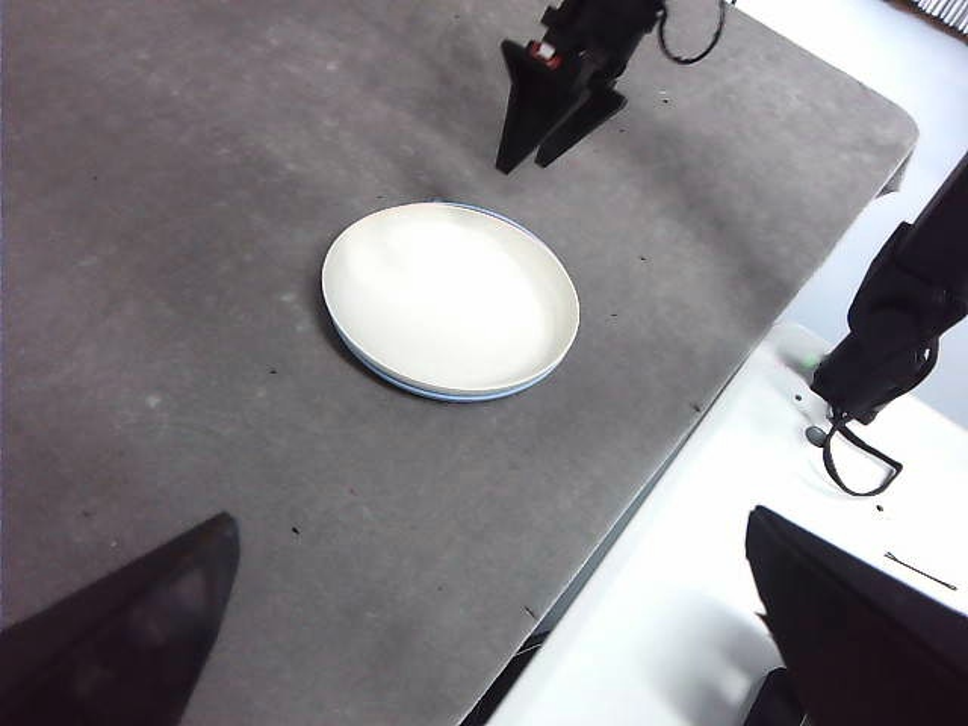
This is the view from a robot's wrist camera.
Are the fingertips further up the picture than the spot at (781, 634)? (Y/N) Y
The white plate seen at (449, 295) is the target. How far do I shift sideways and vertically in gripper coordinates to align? 0.038 m to the left, then 0.073 m down
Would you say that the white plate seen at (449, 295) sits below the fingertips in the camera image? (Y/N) N
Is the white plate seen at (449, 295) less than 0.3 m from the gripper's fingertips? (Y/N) N
